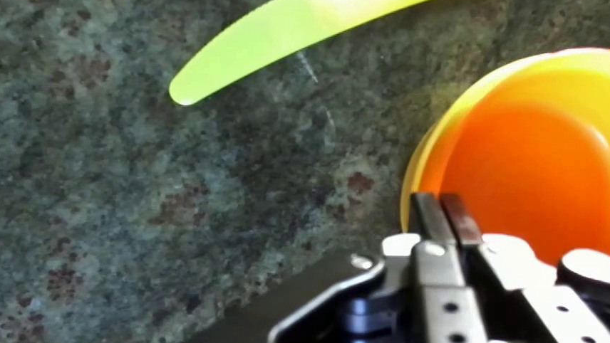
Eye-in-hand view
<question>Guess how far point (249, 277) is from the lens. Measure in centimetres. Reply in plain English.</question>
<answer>Measured from the camera, point (249, 277) is 22.0 centimetres away.</answer>
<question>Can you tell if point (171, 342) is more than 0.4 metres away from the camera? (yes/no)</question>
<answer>No</answer>
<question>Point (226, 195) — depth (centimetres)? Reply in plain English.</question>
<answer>Looking through the camera, point (226, 195) is about 21.6 centimetres away.</answer>
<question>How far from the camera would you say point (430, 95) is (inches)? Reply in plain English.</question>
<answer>Measured from the camera, point (430, 95) is 8.9 inches away.</answer>
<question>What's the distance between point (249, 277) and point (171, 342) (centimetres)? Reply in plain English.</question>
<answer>distance from point (249, 277) to point (171, 342) is roughly 4.0 centimetres</answer>
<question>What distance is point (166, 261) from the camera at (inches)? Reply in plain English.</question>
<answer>Relative to the camera, point (166, 261) sits at a depth of 8.4 inches.</answer>
